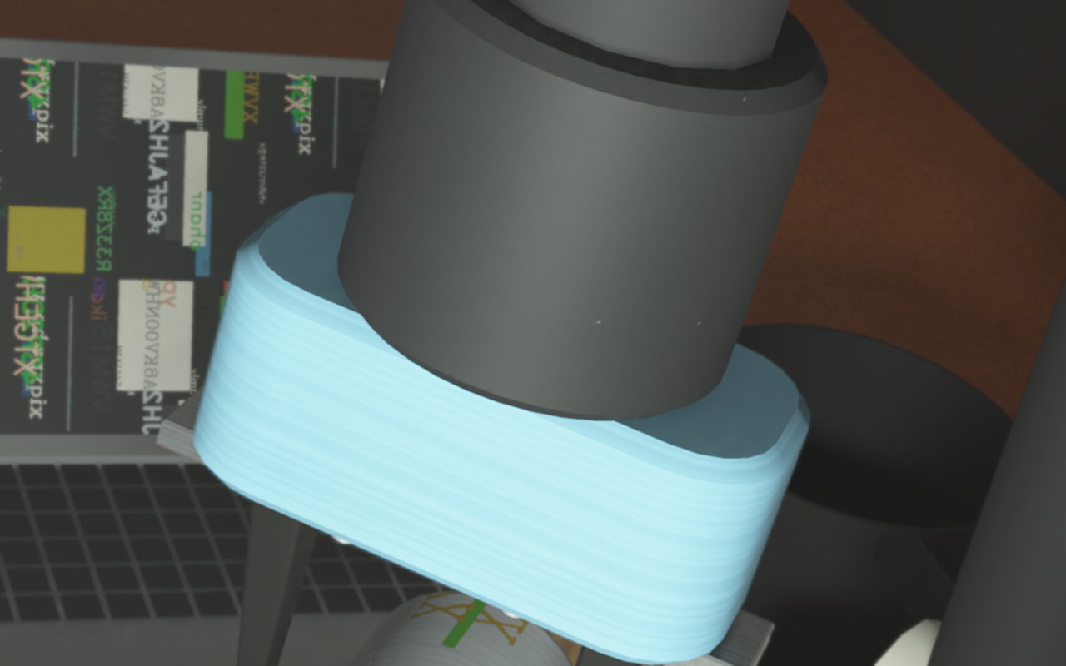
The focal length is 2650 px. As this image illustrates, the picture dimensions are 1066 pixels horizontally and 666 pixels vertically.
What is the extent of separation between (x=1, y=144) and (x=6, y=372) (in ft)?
0.33

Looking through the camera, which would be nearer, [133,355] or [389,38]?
[133,355]

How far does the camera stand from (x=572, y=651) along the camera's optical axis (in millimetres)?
993

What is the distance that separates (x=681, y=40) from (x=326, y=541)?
2.550 feet

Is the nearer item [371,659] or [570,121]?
[570,121]

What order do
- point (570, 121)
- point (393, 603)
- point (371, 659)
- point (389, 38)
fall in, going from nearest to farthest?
point (570, 121) < point (371, 659) < point (393, 603) < point (389, 38)

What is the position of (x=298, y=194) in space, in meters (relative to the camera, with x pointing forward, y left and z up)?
(1.232, 0.109, 0.064)

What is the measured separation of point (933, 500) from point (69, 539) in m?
0.42

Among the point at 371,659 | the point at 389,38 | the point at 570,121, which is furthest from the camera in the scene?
the point at 389,38

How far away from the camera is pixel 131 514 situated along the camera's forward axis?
1164 millimetres

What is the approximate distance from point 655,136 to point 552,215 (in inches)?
0.84

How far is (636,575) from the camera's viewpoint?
46.0 cm

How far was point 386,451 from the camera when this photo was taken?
46.7 cm

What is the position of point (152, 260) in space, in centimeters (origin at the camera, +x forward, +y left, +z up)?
(120.5, 17.3, 3.3)

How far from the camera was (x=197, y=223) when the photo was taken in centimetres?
121.3

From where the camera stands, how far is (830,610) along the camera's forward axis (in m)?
1.17

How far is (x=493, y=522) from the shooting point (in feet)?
1.53

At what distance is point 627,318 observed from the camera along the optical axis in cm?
43.8

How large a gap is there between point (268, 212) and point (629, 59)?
81.4 cm

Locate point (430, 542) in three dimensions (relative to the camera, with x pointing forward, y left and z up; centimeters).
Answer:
(47.1, 1.8, -3.7)

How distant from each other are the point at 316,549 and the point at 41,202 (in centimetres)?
19.8

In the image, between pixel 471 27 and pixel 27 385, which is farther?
pixel 27 385

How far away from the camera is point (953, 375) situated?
1277mm
